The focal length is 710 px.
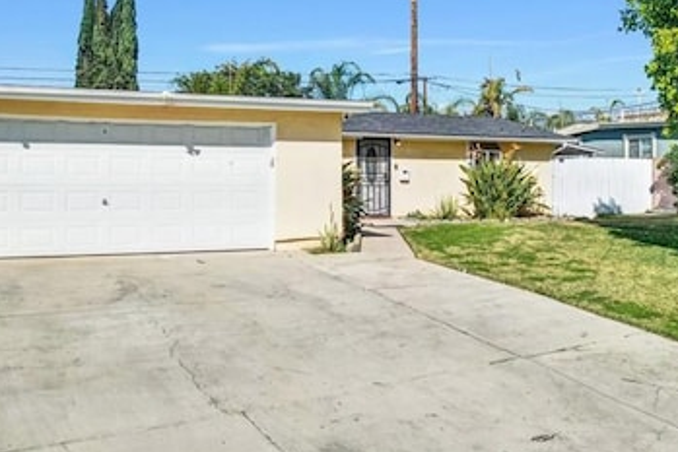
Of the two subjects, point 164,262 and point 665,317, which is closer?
point 665,317

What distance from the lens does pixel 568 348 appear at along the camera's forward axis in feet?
21.8

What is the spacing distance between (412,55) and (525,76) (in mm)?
14289

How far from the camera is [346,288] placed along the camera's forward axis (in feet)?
31.1

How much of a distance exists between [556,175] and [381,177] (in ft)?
18.1

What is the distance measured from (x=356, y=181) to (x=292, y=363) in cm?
864

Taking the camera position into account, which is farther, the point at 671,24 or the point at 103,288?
the point at 671,24

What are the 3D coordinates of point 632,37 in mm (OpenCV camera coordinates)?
(5468, -3500, 12563)

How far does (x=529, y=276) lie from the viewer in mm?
10069

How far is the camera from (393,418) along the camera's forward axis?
4.96 metres

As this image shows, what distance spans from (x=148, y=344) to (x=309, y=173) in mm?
6693

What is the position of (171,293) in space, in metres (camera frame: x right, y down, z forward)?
(-2.02, 0.81, 9.02)

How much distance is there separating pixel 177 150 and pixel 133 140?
28.9 inches

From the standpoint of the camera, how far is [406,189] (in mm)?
19461

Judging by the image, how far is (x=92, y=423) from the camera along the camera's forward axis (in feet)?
16.0

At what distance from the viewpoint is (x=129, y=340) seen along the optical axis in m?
6.93

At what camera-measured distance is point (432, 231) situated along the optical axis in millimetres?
15462

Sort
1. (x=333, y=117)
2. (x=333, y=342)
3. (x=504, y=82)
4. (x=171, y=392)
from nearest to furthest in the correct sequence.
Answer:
(x=171, y=392) → (x=333, y=342) → (x=333, y=117) → (x=504, y=82)

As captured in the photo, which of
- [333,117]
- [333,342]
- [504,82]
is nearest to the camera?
[333,342]

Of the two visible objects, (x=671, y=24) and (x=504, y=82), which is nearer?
(x=671, y=24)

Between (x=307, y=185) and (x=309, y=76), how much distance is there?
2543cm

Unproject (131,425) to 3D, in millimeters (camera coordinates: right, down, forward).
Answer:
(-1322, 1273, 4844)

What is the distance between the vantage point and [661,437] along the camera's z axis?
461cm
